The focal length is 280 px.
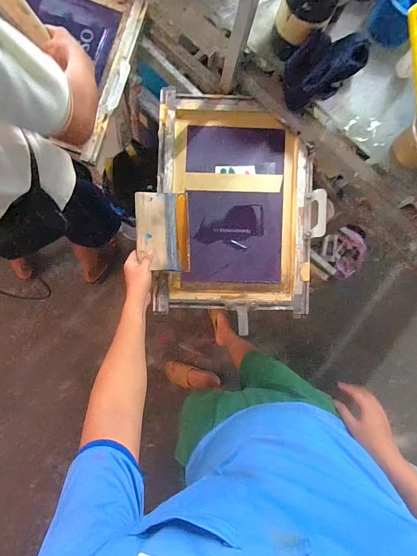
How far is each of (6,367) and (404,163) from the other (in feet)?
5.064

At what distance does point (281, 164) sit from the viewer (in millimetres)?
773

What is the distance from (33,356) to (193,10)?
1326mm

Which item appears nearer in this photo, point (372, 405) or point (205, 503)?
point (205, 503)

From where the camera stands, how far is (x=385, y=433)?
1.614 feet

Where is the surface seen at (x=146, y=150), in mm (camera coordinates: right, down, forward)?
(-236, -473, 1088)

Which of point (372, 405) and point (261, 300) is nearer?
point (372, 405)

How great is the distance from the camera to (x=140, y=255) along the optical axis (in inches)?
25.46

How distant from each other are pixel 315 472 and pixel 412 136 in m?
0.673

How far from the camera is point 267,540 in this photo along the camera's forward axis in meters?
0.225

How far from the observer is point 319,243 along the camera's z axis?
3.872ft

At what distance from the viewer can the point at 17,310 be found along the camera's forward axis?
1.155 metres

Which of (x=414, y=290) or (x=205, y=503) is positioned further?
(x=414, y=290)

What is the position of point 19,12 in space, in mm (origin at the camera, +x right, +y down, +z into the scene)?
(-358, -497, 557)

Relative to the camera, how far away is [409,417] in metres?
1.466

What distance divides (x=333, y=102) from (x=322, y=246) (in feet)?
1.962

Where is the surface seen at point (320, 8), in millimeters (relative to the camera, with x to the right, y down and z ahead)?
(206, -495, 565)

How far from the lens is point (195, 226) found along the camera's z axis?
2.463 ft

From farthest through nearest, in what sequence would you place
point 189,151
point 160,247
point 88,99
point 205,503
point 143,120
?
point 143,120 > point 189,151 > point 160,247 > point 88,99 > point 205,503

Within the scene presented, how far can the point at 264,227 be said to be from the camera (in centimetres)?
76.8

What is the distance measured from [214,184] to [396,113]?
1.449 feet

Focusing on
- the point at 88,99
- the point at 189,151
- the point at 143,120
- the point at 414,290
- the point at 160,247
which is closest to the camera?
the point at 88,99

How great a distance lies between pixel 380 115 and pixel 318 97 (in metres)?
0.149
